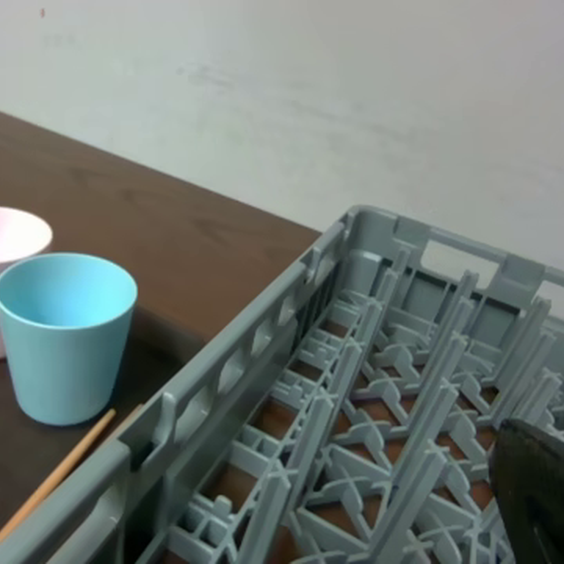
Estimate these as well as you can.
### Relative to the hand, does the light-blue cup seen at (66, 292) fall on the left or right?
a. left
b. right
a

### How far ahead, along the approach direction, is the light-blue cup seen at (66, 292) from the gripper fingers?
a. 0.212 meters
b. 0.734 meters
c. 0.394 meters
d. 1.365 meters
a

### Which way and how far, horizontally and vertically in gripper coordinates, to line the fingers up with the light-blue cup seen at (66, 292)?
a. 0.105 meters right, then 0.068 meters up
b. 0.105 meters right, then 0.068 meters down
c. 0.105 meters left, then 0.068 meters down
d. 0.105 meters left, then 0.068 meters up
c

